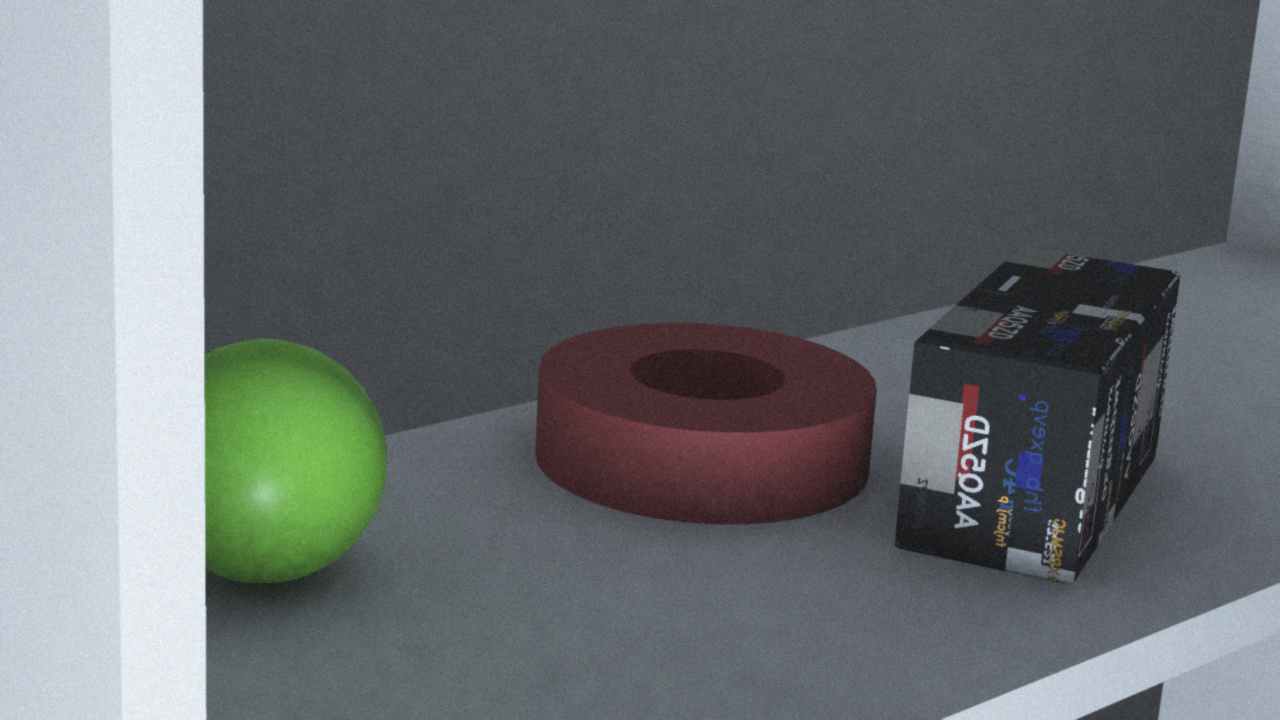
**Is it the spot at (x=1042, y=117) or the box at (x=1035, y=412) that's farther from the camera?**
The spot at (x=1042, y=117)

**Is the distance from the camera to the ball at (x=286, y=461) smaller than the distance from the camera to the spot at (x=1219, y=75)? Answer yes or no.**
Yes

**What's the distance from my viewpoint to the spot at (x=533, y=391)?**
3.37m

